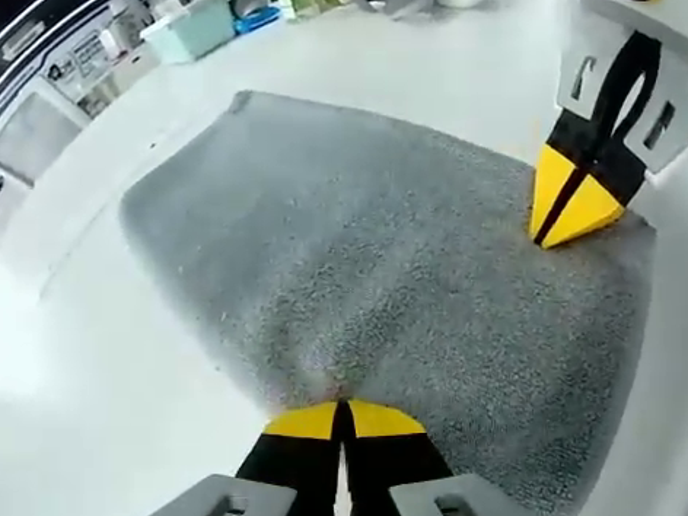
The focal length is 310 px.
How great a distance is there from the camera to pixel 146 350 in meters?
0.161

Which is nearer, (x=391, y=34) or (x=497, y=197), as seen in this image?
(x=497, y=197)

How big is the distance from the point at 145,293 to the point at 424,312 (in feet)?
0.609

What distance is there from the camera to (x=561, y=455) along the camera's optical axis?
0.270 ft

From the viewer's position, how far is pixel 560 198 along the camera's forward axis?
4.75 inches

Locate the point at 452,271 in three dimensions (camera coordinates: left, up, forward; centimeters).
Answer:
(-5.0, -0.6, 13.6)

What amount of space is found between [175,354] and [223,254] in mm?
67

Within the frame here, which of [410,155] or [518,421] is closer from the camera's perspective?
[518,421]

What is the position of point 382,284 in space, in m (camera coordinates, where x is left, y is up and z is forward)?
(-0.017, -0.012, 0.137)

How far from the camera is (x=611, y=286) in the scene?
4.40 inches

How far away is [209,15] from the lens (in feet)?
1.538

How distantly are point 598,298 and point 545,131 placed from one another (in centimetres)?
14.4

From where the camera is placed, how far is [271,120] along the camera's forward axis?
238mm

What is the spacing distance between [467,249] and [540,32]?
458 millimetres

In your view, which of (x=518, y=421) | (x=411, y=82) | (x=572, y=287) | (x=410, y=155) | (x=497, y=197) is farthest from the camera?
(x=411, y=82)

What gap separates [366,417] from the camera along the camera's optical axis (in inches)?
3.51

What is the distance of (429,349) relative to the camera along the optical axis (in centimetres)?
11.7

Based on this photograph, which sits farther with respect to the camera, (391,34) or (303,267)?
(391,34)

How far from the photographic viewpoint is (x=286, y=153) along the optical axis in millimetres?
207

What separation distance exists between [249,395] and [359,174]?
13.6cm

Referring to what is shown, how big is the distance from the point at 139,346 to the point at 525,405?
217mm

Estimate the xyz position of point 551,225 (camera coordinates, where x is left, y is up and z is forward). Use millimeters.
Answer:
(-104, 17, 129)

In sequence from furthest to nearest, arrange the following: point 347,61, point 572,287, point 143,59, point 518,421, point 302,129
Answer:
point 143,59, point 347,61, point 302,129, point 572,287, point 518,421
